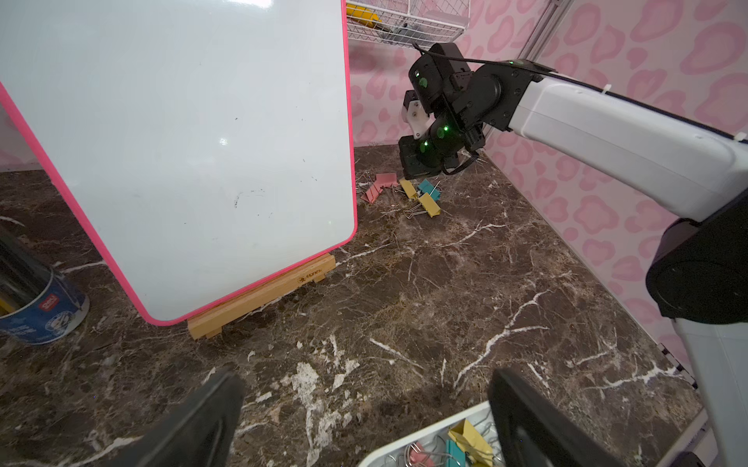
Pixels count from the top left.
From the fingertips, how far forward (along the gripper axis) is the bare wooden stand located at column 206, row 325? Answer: 15.8 centimeters.
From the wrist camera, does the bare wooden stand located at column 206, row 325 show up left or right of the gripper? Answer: Left.
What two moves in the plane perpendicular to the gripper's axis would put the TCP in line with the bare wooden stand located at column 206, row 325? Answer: Left by 18.0 centimeters; down by 13.4 centimeters.
